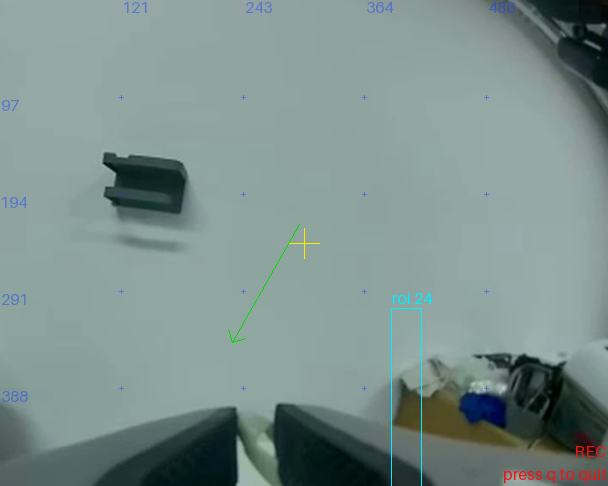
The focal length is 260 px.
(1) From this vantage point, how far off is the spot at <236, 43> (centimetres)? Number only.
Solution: 60.9
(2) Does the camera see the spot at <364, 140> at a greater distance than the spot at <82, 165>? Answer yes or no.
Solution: yes
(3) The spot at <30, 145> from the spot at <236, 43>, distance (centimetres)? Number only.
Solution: 60.5
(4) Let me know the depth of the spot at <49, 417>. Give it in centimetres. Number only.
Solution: 41.4
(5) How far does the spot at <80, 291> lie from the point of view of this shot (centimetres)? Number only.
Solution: 47.8
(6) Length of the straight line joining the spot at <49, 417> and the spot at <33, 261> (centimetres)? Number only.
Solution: 46.1
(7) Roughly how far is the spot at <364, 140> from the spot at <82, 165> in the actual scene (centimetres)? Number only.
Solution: 73.2
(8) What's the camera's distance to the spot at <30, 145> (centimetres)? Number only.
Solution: 43.7
